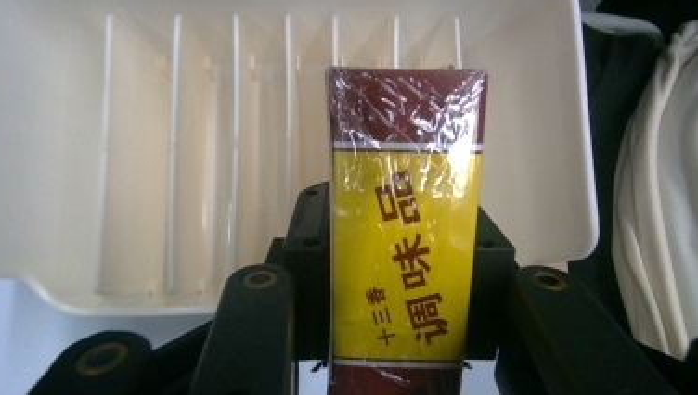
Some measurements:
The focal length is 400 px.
> Let me know the depth of the point at (x=578, y=180). Tell me briefly.
Its depth is about 0.154 m.
> How far does the point at (x=580, y=28) lie from the point of view of this shot? Tell me briefly.
0.159 m from the camera.
> Say the depth of the point at (x=517, y=349). Tell me briefly.
Maybe 0.070 m.
> What is the distance between the camera and the point at (x=596, y=329)? Tell me briefly.
0.061 m.
> Identify the one closer to the camera: the point at (x=292, y=305) or the point at (x=465, y=56). Tell me briefly.
The nearer one is the point at (x=292, y=305).
> Report the depth value at the point at (x=340, y=106). Tell me briefly.
Maybe 0.072 m.
